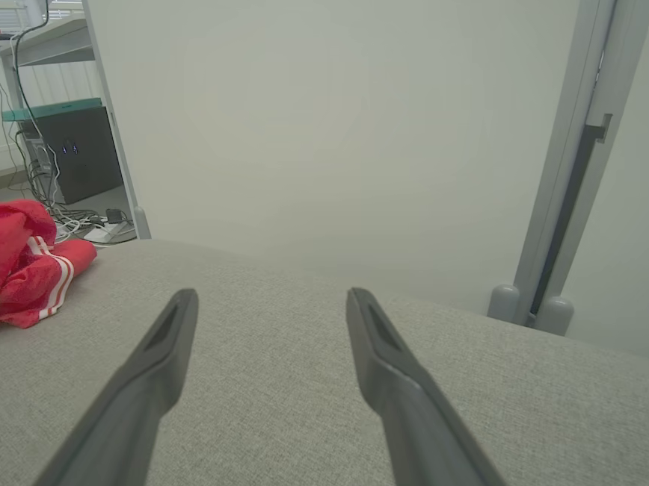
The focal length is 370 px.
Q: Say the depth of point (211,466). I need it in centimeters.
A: 19.7 centimeters
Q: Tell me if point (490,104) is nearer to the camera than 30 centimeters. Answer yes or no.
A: No
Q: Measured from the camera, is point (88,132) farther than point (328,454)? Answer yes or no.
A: Yes
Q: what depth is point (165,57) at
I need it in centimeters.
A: 79.9 centimeters
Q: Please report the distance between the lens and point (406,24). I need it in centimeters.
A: 57.4 centimeters
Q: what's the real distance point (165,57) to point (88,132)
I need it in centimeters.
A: 163.7 centimeters
